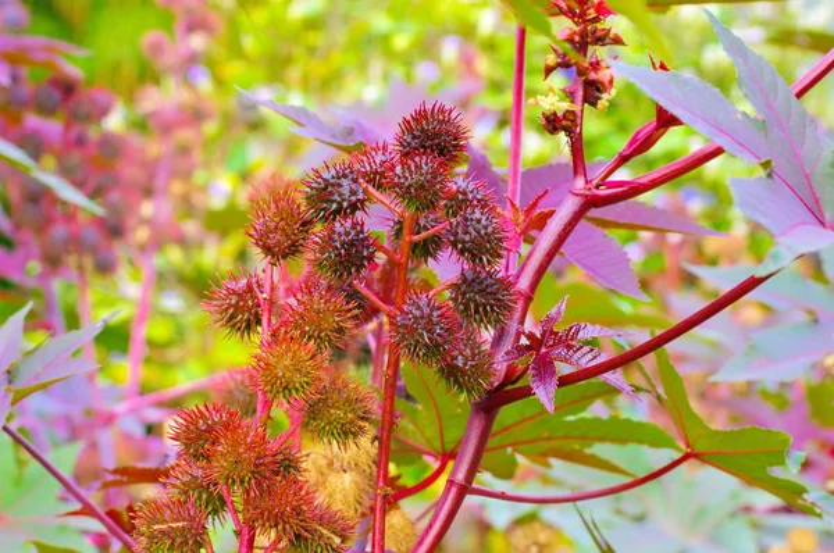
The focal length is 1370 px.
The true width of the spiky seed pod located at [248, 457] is 21 millimetres.
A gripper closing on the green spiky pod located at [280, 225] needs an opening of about 20 millimetres.
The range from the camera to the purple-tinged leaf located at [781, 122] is 446 millimetres.
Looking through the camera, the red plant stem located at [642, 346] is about 444 millimetres away.
